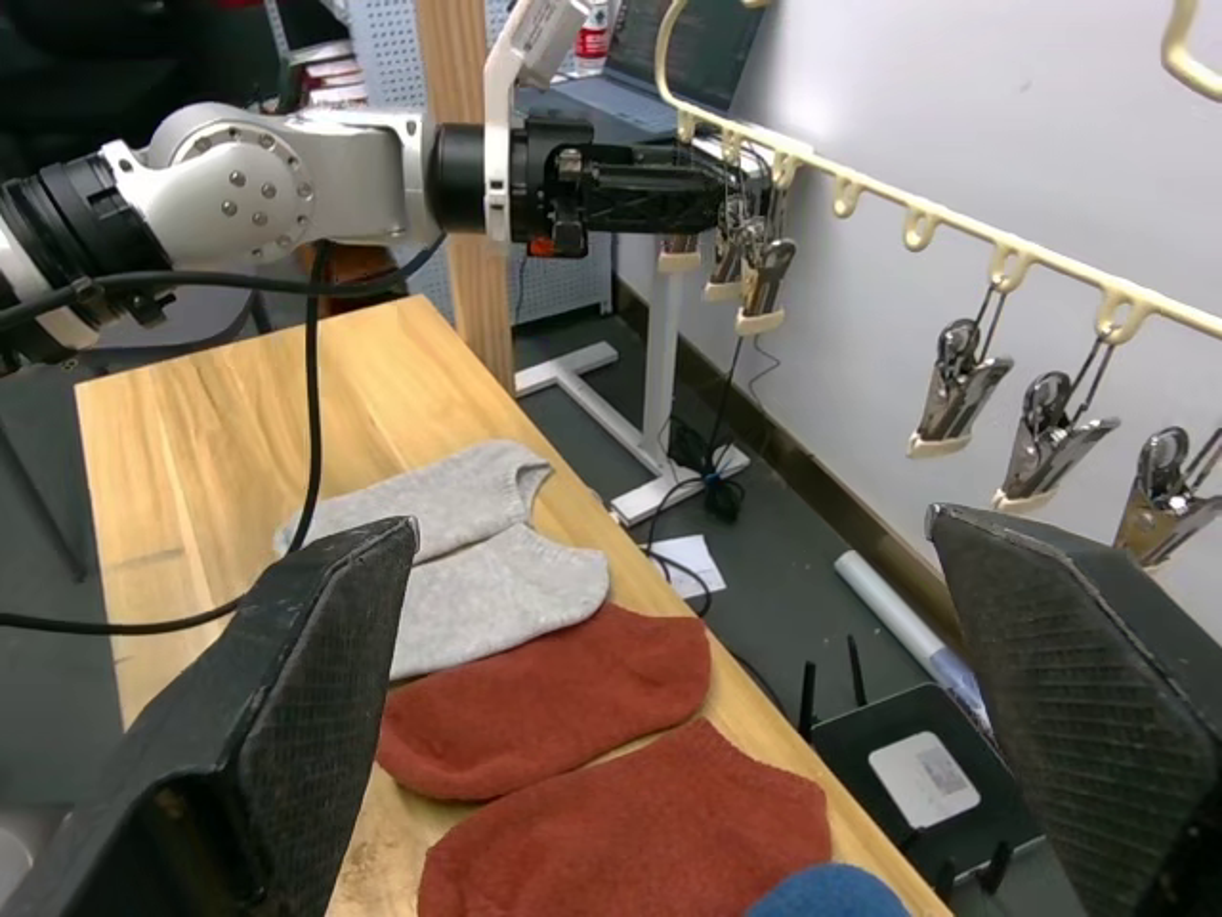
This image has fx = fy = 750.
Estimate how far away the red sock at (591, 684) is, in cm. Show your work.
Physical size ≈ 17.1 cm
Edge pixels: (385, 769), (705, 639)
Size in pixels = √((705 - 385)² + (769 - 639)²) = 345 px
Depth = focal length · physical size / size in pixels = 750 · 17.1 / 345 = 37.2 cm
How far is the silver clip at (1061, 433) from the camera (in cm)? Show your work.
Physical size ≈ 2.4 cm
Edge pixels: (1024, 398), (1083, 455)
Size in pixels = √((1083 - 1024)² + (455 - 398)²) = 82 px
Depth = focal length · physical size / size in pixels = 750 · 2.4 / 82 = 22.0 cm
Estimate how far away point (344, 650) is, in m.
0.079
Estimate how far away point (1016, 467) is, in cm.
23.5
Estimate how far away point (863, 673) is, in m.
1.161
